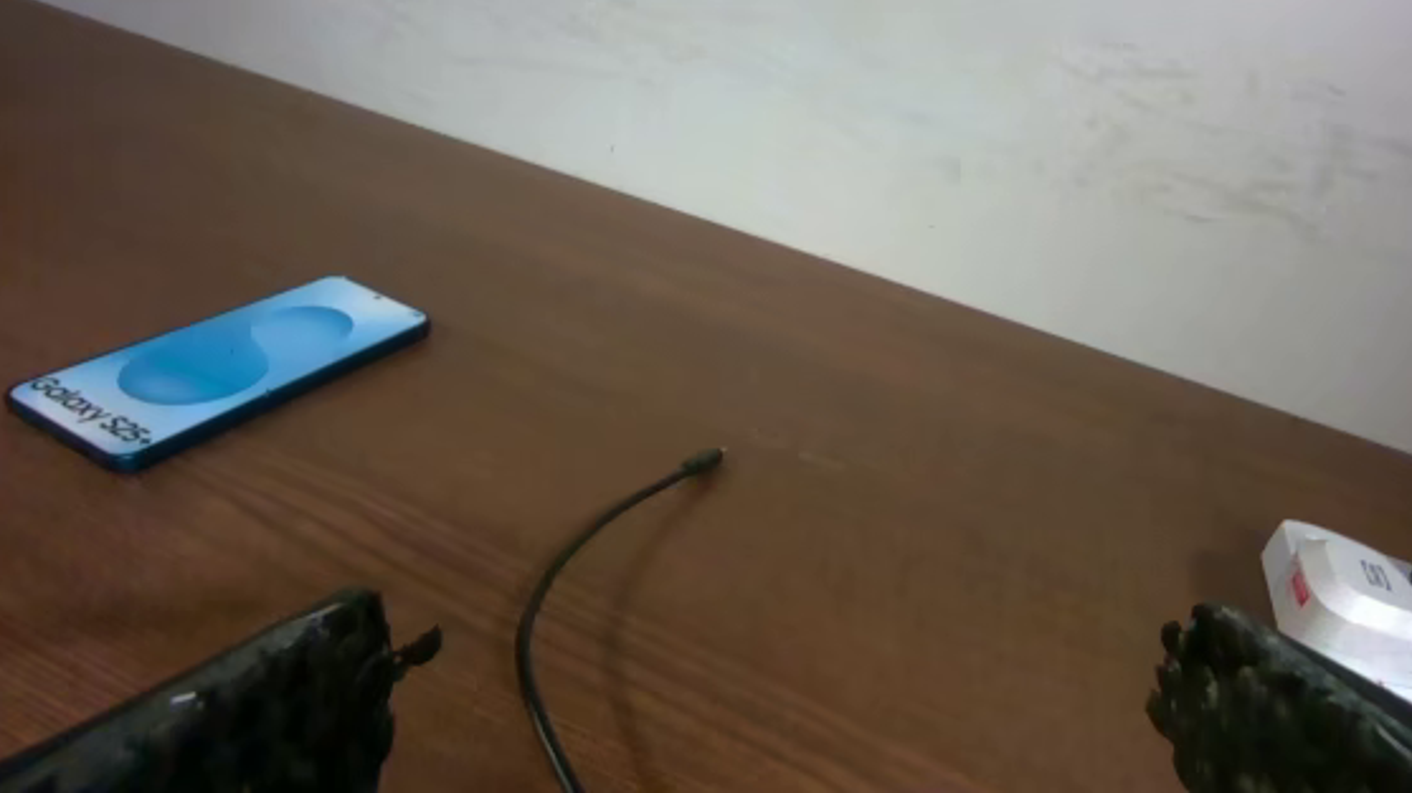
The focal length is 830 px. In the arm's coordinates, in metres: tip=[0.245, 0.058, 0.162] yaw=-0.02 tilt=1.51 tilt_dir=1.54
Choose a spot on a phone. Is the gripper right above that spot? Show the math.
Phone: at (143, 401)
Spot straight below the gripper: below the image
Gap right in the image ≈ -0.246 m
Gap up in the image ≈ 0.220 m
Image right, in the arm's axes = (cos(yaw), sin(yaw)) = (cos(-0.02), sin(-0.02)) = (1.000, -0.020)
Image up, in the arm's axes = (-sin(yaw), cos(yaw)) = (0.020, 1.000)
Move = gap right · image right + gap up · image up = -0.246 · (1.000, -0.020) + 0.220 · (0.020, 1.000) = (-0.242, 0.225) m
Target = tip + move = (0.245, 0.058) + (-0.242, 0.225) = (0.003, 0.283) m
Length of the move = √((-0.242)² + 0.225²) = 0.330 m
Lined up (within 0.02 m)? 0.330 ≥ 0.02, so no
